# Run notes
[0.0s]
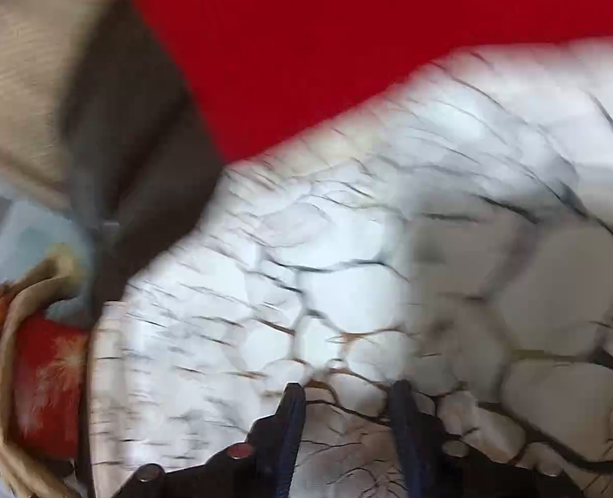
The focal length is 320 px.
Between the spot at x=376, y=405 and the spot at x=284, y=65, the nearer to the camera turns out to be the spot at x=376, y=405.
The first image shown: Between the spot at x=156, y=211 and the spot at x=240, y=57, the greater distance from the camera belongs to the spot at x=156, y=211.
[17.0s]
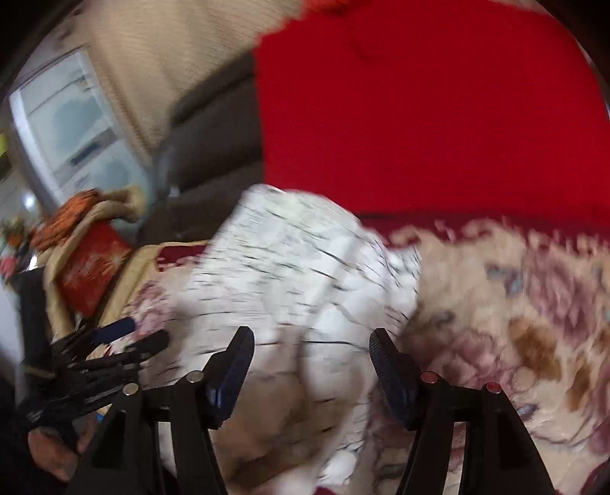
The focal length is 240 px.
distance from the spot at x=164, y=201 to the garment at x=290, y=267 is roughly 81.9 centimeters
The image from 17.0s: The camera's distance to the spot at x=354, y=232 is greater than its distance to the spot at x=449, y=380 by 6.8 centimeters.
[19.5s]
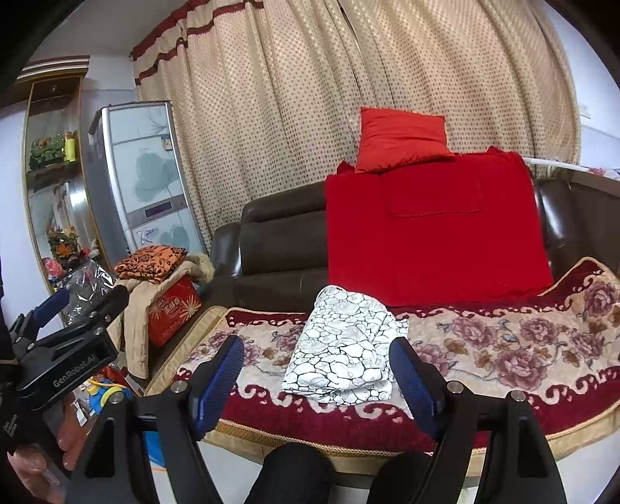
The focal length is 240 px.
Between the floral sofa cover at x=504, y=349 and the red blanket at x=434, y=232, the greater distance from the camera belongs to the red blanket.
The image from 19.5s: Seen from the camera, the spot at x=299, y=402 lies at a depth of 49.1 centimeters.
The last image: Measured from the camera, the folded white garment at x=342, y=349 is 49.1 centimeters away.
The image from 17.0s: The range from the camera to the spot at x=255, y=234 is 27.0 centimeters.
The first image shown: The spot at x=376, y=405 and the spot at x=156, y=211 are 41.3 centimeters apart.
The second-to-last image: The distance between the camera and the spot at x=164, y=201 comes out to 76.3 centimeters.
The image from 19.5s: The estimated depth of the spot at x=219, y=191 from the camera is 129.6 centimeters.
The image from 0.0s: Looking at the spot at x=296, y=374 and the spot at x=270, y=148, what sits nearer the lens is the spot at x=296, y=374.
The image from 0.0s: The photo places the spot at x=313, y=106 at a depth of 24.3 centimeters.
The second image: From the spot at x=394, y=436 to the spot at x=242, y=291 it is 19.1 centimeters.
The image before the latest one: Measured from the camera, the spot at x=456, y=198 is 31.6 centimeters away.
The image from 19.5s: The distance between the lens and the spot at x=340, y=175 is 96.3 centimeters.
